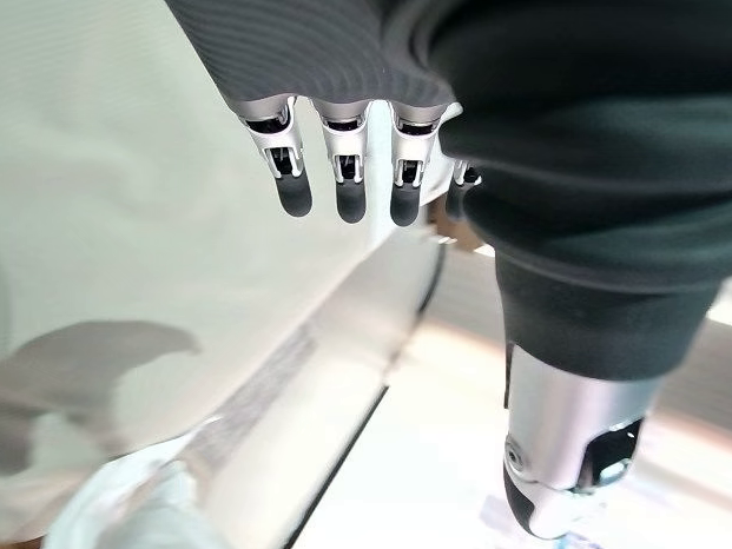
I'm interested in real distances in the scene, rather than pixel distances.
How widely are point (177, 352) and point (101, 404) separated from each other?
71mm

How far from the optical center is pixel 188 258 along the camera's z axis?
1.027 feet

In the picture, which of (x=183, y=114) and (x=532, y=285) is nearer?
(x=532, y=285)

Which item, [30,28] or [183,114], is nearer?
[30,28]

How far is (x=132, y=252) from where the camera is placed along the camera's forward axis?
0.278 m

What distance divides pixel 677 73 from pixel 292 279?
430mm

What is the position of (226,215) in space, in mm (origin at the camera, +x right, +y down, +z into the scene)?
(-121, -51, 324)

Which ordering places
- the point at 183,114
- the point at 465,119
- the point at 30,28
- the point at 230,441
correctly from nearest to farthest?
the point at 465,119, the point at 30,28, the point at 183,114, the point at 230,441

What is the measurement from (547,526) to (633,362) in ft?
0.268

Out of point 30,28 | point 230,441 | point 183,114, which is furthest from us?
point 230,441

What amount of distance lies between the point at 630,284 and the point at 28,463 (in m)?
0.446

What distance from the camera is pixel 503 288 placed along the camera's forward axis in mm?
86

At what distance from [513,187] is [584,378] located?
47mm

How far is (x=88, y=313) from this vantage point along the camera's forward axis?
274 millimetres

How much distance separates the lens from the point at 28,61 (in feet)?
0.661

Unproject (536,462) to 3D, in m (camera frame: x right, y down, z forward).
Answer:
(0.050, 0.055, 0.105)

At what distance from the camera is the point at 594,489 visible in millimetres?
104

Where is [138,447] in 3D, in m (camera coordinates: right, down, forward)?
(-0.236, 0.179, 0.376)

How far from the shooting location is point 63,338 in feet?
0.890

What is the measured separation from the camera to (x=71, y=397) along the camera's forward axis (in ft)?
0.977

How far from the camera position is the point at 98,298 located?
274mm

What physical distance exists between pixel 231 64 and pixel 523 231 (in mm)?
72

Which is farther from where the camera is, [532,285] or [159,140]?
[159,140]
